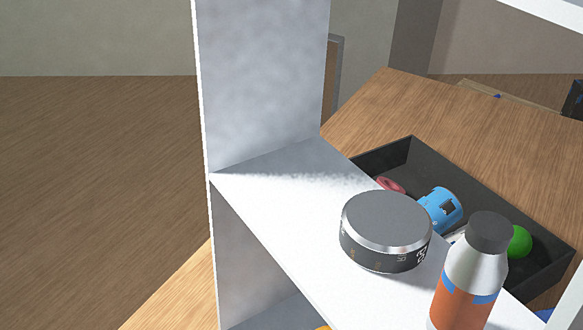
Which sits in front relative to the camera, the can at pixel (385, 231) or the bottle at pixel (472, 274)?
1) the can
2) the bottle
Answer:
2
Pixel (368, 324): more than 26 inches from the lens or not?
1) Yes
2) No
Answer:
2
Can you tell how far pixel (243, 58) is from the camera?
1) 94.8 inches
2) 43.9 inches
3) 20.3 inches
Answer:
3
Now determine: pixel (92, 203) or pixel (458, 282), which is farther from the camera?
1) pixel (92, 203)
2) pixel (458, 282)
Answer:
1
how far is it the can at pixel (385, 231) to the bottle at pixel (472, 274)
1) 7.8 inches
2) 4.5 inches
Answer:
2
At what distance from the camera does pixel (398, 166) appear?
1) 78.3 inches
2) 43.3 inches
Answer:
2
